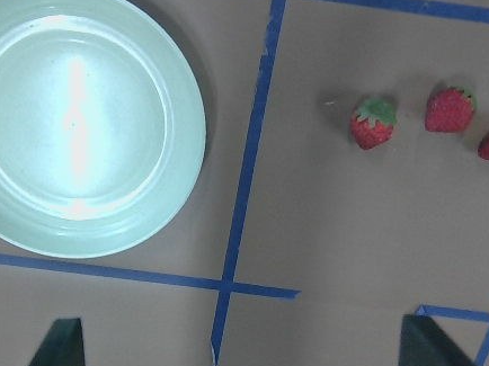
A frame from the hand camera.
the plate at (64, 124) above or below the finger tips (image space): above
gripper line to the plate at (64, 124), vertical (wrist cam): up by 0.047 metres
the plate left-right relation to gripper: left
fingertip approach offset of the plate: 0.236 metres
